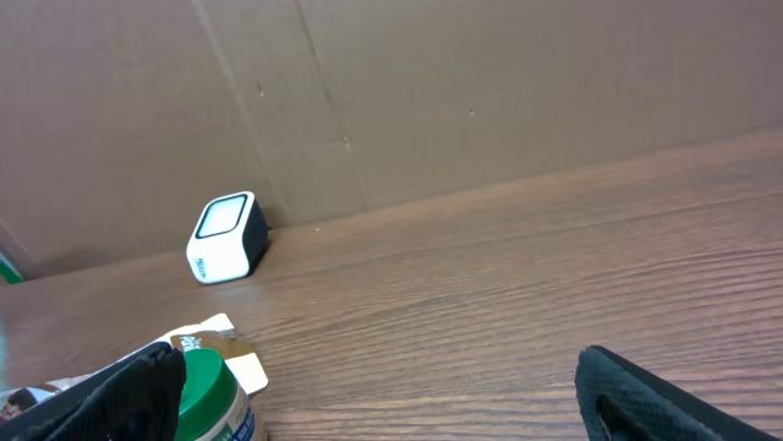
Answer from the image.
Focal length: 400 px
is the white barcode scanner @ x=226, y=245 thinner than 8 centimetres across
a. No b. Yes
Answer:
a.
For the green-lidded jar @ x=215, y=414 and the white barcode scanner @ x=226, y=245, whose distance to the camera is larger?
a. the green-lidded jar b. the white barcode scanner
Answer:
b.
